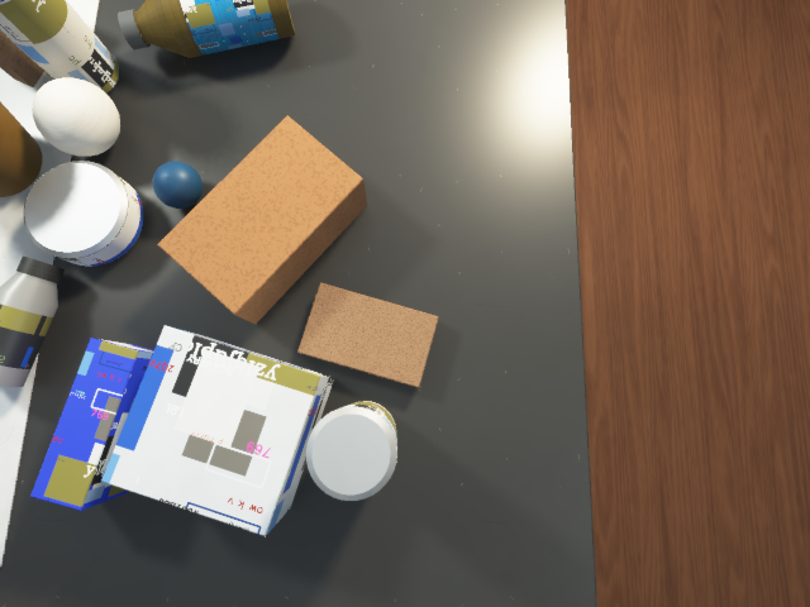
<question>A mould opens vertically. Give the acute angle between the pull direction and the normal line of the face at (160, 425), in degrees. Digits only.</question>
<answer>0</answer>
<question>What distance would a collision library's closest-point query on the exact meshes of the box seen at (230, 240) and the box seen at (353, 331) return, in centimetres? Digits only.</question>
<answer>2.1</answer>
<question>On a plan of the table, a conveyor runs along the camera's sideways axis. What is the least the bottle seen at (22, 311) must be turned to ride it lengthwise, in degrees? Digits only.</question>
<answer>73</answer>
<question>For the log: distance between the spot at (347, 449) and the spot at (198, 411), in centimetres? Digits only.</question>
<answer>12.1</answer>
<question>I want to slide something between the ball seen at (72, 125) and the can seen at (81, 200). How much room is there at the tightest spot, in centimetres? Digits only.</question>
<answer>0.8</answer>
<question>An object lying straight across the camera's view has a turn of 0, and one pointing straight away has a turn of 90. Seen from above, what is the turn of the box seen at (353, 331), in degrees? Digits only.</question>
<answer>16</answer>
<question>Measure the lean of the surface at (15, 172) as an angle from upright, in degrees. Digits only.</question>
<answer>11</answer>
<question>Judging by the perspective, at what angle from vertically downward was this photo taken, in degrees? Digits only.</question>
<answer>10</answer>
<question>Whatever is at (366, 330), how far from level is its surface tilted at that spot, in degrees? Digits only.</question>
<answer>0</answer>
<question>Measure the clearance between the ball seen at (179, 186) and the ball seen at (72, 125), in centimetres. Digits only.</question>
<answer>4.9</answer>
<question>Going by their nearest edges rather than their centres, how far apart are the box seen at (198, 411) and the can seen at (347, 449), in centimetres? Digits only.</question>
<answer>1.3</answer>
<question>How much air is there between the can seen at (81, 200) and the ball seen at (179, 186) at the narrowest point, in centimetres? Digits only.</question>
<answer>1.9</answer>
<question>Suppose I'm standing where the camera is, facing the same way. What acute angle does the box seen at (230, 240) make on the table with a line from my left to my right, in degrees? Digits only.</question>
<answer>49</answer>
